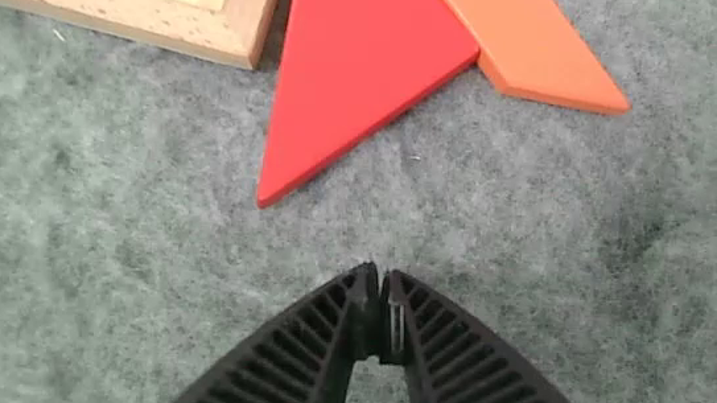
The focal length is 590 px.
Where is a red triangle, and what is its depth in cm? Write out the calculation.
Location: (374, 40)
Opposite edges: (286, 37), (463, 69)
Size in the image = sqrt((463 - 286)**2 + (69 - 37)**2) = 180 px
Actual size ~ 4.5 cm
Depth = focal length * actual size / size in the image = 590 * 4.5 / 180 = 14.8 cm
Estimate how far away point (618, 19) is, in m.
0.173
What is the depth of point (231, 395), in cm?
9.1
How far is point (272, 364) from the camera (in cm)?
10.2
